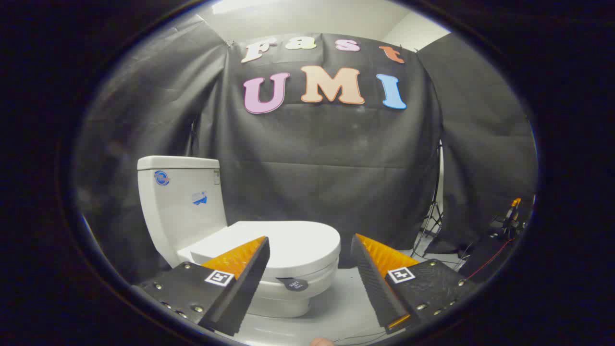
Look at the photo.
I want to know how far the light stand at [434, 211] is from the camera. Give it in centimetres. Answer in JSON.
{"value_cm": 92.0}
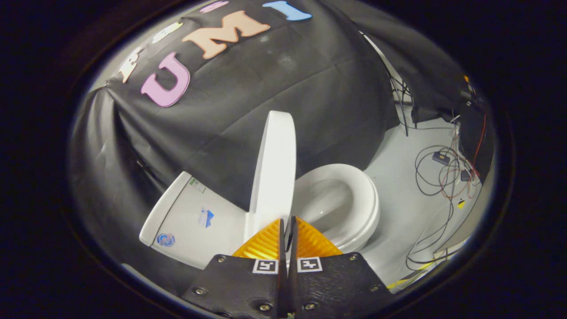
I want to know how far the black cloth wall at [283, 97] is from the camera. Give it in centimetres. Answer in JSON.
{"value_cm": 58.7}
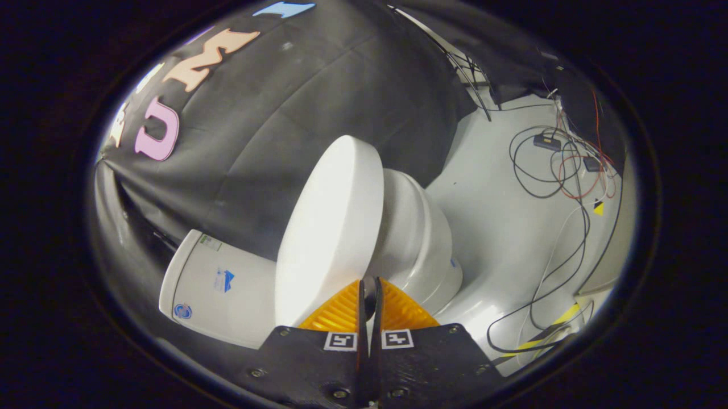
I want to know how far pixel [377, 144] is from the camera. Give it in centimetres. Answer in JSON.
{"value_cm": 64.7}
